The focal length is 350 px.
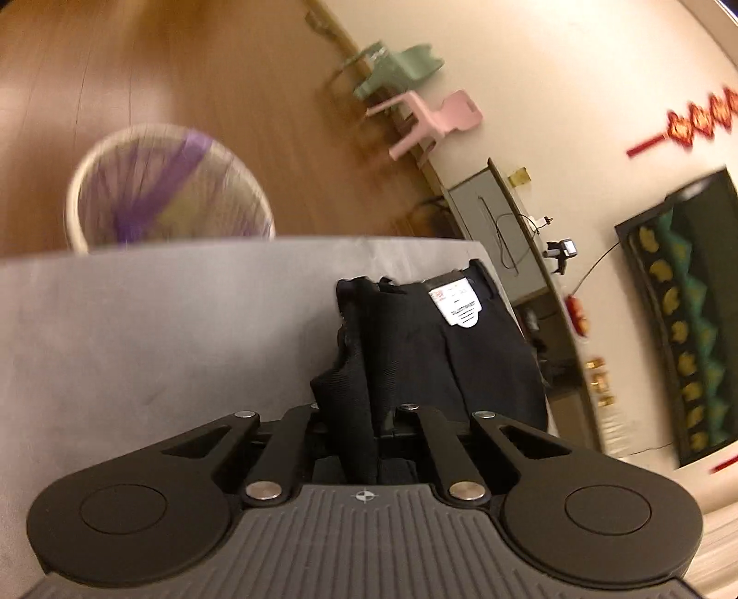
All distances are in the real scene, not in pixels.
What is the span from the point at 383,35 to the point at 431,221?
1552 millimetres

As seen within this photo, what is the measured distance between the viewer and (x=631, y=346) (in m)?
1.405

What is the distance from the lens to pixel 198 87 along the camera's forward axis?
80.8 centimetres

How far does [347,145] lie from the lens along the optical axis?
134.8cm

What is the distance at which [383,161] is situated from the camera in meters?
1.549

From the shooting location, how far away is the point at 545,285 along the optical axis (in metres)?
1.357

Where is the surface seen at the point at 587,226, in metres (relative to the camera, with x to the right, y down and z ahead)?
(1.167, -0.422, 1.476)

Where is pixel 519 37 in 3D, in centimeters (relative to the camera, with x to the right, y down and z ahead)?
(93.6, -162.0, 142.1)

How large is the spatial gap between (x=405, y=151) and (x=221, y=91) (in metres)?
1.047

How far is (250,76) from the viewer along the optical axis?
102.7 centimetres

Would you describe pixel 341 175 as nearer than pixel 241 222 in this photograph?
No

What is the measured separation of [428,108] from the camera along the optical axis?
6.077 ft

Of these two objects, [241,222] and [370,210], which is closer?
[241,222]

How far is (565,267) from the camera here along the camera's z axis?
143.5cm

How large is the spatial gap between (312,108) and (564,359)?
1701 millimetres

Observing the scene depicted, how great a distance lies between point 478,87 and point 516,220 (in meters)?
0.964

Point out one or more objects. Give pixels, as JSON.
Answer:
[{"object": "white tag", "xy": [455, 307]}, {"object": "grey table", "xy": [162, 332]}, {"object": "round white basket", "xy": [171, 198]}, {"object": "black garment", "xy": [461, 360]}]

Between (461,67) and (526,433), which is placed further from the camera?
(461,67)
